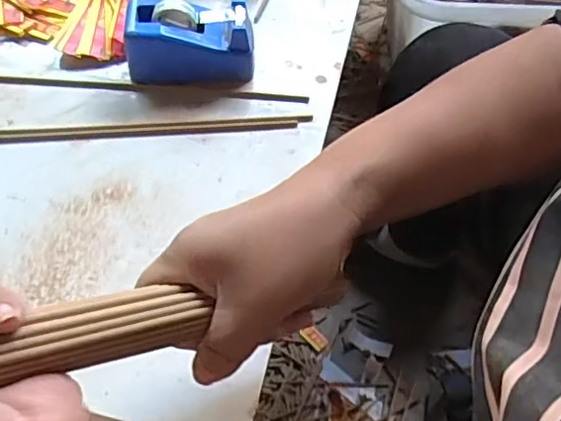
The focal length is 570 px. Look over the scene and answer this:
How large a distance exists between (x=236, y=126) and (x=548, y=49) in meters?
0.229

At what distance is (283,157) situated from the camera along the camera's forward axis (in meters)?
0.429

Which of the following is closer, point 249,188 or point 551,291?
point 551,291

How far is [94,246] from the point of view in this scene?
38.7 cm

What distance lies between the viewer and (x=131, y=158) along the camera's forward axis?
0.422 m

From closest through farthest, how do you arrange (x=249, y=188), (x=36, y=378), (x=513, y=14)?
(x=36, y=378)
(x=249, y=188)
(x=513, y=14)

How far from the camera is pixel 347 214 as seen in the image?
26.3 cm

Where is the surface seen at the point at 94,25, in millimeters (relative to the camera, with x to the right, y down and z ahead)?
(-159, -160, 482)

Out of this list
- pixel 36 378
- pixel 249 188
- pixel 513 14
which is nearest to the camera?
pixel 36 378

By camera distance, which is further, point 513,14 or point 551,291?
point 513,14

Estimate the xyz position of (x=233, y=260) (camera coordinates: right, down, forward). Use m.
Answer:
(-0.021, 0.021, 0.256)

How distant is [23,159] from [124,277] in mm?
123

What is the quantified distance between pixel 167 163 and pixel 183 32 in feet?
0.342

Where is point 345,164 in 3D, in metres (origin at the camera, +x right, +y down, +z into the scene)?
(0.031, -0.023, 0.271)

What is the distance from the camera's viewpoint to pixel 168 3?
425 millimetres

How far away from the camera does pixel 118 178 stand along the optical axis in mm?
412

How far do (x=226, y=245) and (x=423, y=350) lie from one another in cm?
62.1

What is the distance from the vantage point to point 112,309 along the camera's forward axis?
0.246 metres

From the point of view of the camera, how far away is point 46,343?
8.99 inches

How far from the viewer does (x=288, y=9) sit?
518 millimetres

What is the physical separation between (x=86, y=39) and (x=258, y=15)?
0.497ft

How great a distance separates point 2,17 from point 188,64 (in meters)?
0.175
